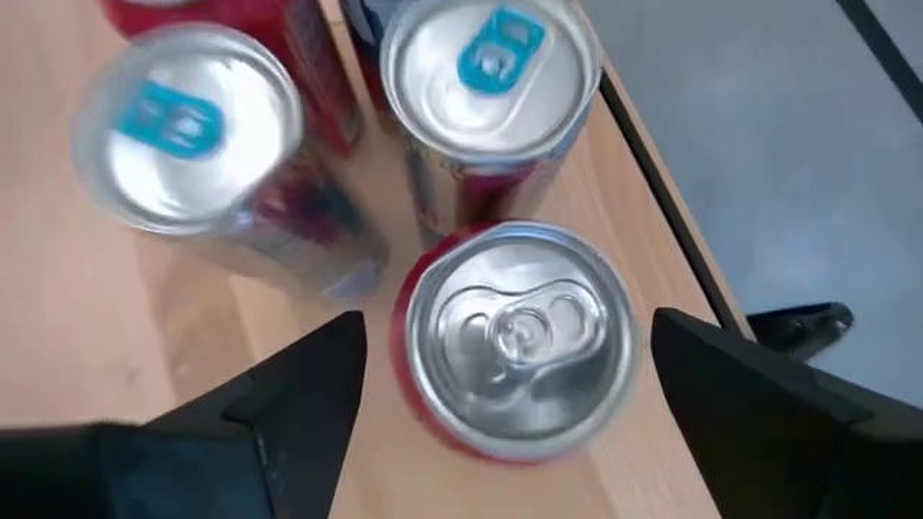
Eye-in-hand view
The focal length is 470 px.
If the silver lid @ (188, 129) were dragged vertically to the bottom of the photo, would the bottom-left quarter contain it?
Yes.
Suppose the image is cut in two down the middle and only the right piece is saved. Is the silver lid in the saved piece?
No.
